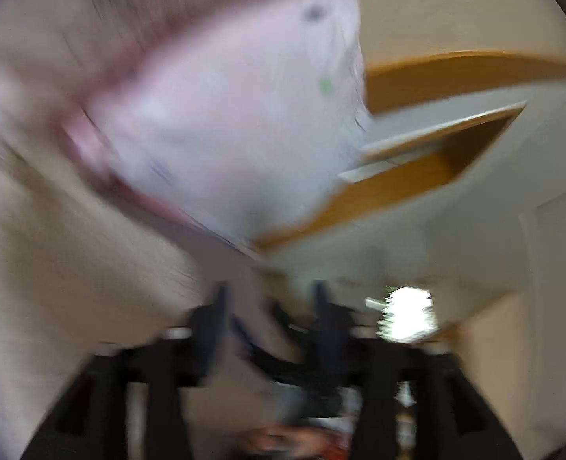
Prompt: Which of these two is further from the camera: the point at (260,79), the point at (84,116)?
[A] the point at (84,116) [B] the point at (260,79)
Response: [B] the point at (260,79)

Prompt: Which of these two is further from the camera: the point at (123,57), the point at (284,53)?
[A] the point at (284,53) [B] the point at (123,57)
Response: [A] the point at (284,53)

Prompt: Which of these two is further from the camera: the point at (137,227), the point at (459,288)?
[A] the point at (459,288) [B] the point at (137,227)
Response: [A] the point at (459,288)

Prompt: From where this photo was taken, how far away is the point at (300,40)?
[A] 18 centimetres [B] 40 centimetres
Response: [A] 18 centimetres

